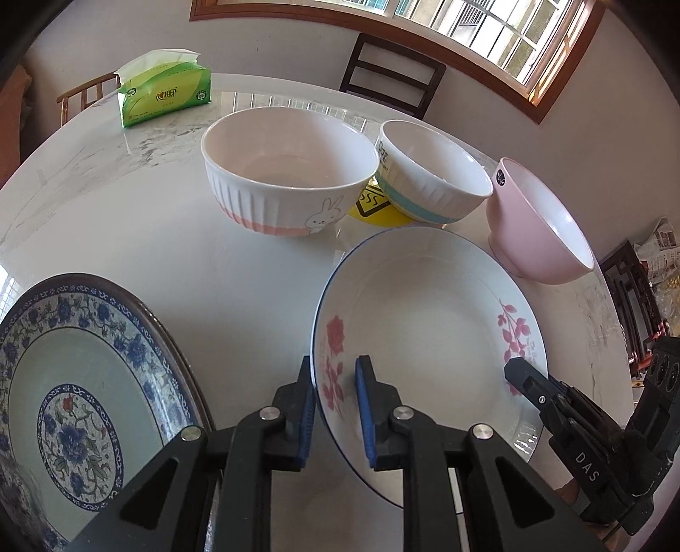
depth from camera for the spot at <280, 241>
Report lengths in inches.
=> The camera is 7.0 in from the spot at <280, 241>.
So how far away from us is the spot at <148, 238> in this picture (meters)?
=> About 0.150 m.
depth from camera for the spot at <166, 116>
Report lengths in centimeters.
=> I'd estimate 23.6 cm.
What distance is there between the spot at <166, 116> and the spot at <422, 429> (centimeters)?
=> It comes to 41.3 cm.
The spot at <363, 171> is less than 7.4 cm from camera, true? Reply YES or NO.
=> NO
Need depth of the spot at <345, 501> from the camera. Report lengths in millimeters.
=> About 106 mm.
